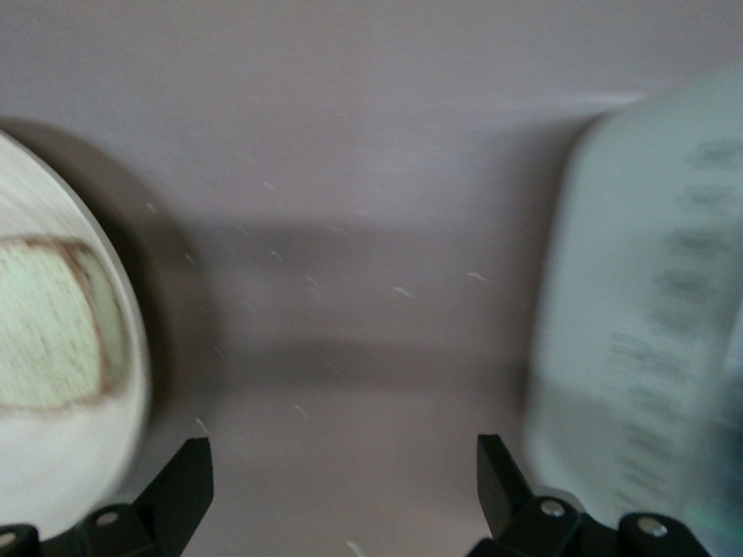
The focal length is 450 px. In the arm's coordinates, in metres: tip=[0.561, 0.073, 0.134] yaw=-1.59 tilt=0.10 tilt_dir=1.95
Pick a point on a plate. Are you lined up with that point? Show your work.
Plate: at (71, 464)
Spot straight below the gripper: (374, 338)
Error right in the image ≈ -0.211 m
Error up in the image ≈ -0.088 m
Image right, in the arm's axes = (cos(yaw), sin(yaw)) = (cos(-1.59), sin(-1.59)) = (-0.019, -1.000)
Image up, in the arm's axes = (-sin(yaw), cos(yaw)) = (1.000, -0.019)
Move = error right * image right + error up * image up = -0.211 * (-0.019, -1.000) + (-0.088) * (1.000, -0.019) = (-0.084, 0.213) m
Target = tip + move = (0.561, 0.073) + (-0.084, 0.213) = (0.477, 0.286) m
Distance to move = sqrt((-0.084)^2 + 0.213^2) = 0.229 m
Lined up (within 0.02 m)? 0.229 >= 0.02, so no
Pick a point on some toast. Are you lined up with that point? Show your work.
Toast: at (52, 337)
Spot straight below the gripper: (374, 338)
Error right in the image ≈ -0.213 m
Error up in the image ≈ 0.003 m
Image right, in the arm's axes = (cos(yaw), sin(yaw)) = (cos(-1.59), sin(-1.59)) = (-0.019, -1.000)
Image up, in the arm's axes = (-sin(yaw), cos(yaw)) = (1.000, -0.019)
Move = error right * image right + error up * image up = -0.213 * (-0.019, -1.000) + 0.003 * (1.000, -0.019) = (0.007, 0.213) m
Target = tip + move = (0.561, 0.073) + (0.007, 0.213) = (0.568, 0.286) m
Distance to move = sqrt(0.007^2 + 0.213^2) = 0.213 m
Lined up (within 0.02 m)? 0.213 >= 0.02, so no
